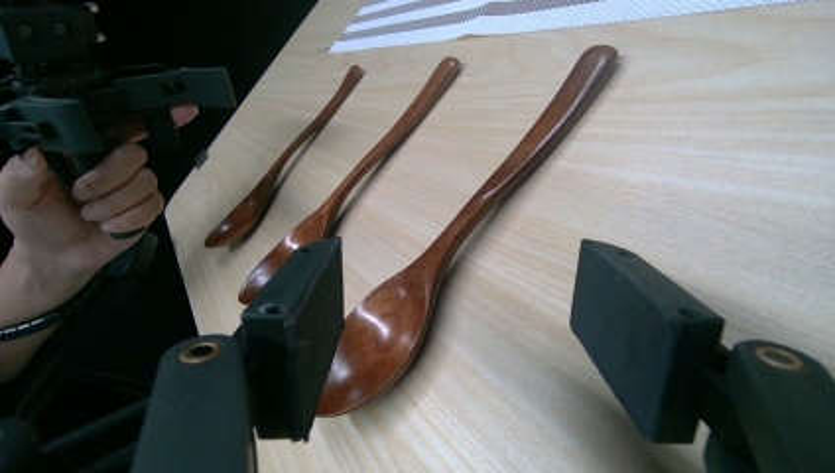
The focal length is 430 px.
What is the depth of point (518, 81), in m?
0.205
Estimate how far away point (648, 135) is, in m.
0.143
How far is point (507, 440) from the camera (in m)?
0.124
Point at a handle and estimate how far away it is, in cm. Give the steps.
Position in the image: (593, 69)
Endpoints: (436, 266), (612, 47)
Size in pixels = √((612 − 436)² + (266 − 47)²) = 281 px
True size ≈ 10.9 cm
Distance = focal length × true size ÷ size in pixels = 430 × 10.9 ÷ 281 = 16.7 cm
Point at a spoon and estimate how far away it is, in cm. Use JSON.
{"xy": [386, 322], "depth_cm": 16.3}
